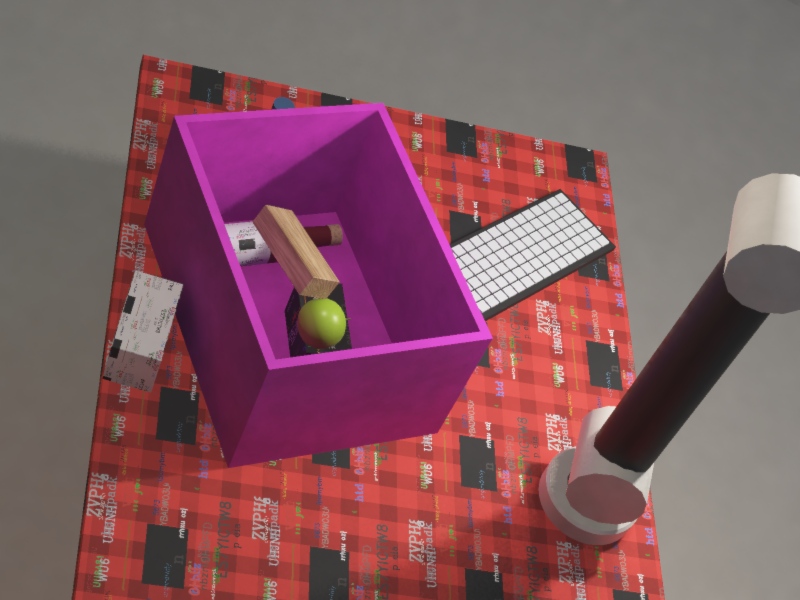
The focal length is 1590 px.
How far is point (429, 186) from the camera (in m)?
2.421
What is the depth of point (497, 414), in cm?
219.1
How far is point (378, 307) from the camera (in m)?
2.234
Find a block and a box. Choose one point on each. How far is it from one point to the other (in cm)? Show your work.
Block: pixel (295, 252), depth ≈ 202.6 cm
Box: pixel (142, 331), depth ≈ 200.7 cm
Difference in the image plane ≈ 21.6 cm
Depth difference = 202.6 − 200.7 = 1.9 cm
Distance = √(difference in the image plane² + depth difference²) = √(21.6² + 1.9²) = 21.7 cm
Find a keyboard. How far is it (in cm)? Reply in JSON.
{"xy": [528, 252], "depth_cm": 237.5}
